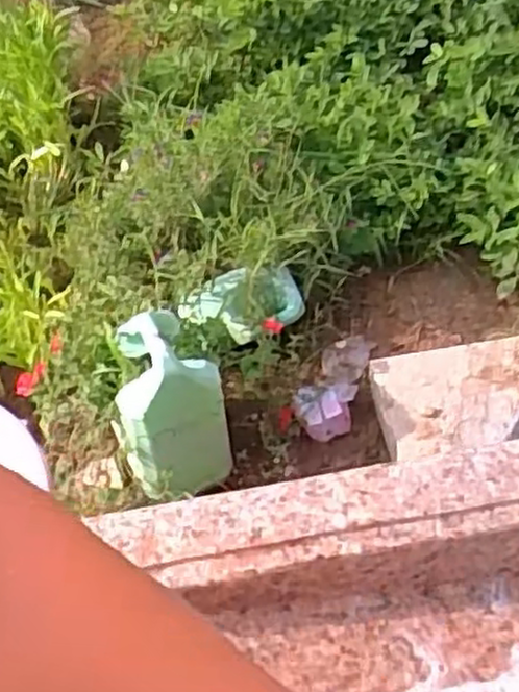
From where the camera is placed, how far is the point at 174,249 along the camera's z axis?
1490 millimetres

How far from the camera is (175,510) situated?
0.45 meters

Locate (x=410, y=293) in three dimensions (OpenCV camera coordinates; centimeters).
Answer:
(30.2, -10.6, 159.1)

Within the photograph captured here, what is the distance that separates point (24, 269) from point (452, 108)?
1083 mm

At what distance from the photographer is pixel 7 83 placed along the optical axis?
75.15 inches

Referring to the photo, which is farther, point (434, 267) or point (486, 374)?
point (434, 267)

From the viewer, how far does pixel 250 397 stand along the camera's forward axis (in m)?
1.49

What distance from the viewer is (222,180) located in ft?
5.05

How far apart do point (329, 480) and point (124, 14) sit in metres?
2.29

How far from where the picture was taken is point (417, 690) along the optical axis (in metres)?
0.44

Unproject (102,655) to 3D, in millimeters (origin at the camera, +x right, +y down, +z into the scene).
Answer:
(-48, 94, 245)

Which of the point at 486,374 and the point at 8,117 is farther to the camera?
the point at 8,117

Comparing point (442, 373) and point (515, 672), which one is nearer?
point (515, 672)

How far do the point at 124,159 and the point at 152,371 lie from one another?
0.64 m

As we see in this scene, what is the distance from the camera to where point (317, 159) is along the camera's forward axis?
1670mm

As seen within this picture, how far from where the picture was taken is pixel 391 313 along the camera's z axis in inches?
62.23

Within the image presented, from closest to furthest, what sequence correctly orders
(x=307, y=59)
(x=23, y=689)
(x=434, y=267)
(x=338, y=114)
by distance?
1. (x=23, y=689)
2. (x=434, y=267)
3. (x=338, y=114)
4. (x=307, y=59)

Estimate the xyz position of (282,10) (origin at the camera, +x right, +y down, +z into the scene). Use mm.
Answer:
(61, -876, 2028)

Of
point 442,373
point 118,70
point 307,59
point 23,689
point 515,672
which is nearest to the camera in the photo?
point 23,689

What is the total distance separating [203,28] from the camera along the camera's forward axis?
216.9 cm

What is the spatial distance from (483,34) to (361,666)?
1806mm

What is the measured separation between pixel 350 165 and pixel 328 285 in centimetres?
30.6

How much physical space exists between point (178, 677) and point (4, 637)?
0.183 ft
